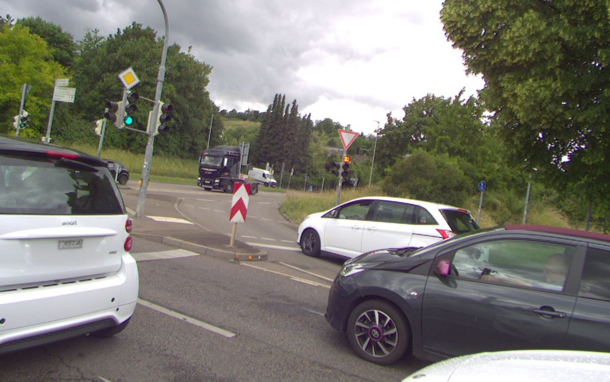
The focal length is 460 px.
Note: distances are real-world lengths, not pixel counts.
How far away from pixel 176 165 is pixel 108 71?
46.3 feet

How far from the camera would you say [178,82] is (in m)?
58.5

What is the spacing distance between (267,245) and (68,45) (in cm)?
6250

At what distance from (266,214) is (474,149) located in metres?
19.2

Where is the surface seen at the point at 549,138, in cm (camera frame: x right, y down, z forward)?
(598, -126, 1180)

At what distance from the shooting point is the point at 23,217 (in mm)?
4198

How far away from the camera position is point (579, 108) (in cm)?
1033

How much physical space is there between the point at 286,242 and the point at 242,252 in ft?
16.1

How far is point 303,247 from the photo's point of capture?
11035 mm

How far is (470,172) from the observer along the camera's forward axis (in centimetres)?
3218

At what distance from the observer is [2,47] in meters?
45.1

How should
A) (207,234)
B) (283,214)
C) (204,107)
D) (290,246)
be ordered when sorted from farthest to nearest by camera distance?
(204,107)
(283,214)
(290,246)
(207,234)

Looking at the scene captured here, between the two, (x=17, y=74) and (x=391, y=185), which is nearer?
(x=391, y=185)

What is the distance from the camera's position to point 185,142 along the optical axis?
60.4 m

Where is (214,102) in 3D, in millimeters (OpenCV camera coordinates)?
(-14704, -13732, 72777)

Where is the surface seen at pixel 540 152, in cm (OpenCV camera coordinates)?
(615, -99, 1257)

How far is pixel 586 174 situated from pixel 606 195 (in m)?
1.27

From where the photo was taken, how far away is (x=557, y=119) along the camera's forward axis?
407 inches

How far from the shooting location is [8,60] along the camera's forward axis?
44455 millimetres

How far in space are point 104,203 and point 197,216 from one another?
12.6 m

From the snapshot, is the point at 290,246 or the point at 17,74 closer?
the point at 290,246

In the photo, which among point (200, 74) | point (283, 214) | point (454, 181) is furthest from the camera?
point (200, 74)

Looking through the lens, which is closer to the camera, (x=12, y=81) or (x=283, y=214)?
(x=283, y=214)
